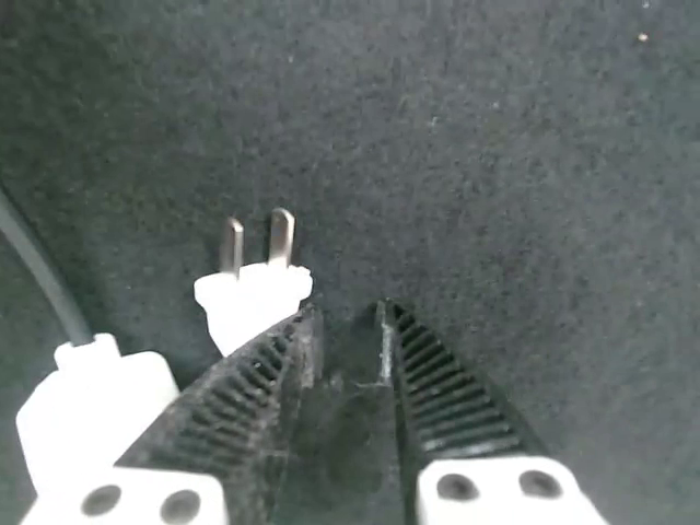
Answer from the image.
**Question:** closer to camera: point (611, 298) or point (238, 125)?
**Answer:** Point (238, 125).

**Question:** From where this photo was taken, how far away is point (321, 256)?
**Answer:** 11.7 centimetres.

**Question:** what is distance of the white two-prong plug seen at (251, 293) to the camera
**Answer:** 11.6 centimetres.

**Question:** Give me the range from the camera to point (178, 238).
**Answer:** 10.9 centimetres.

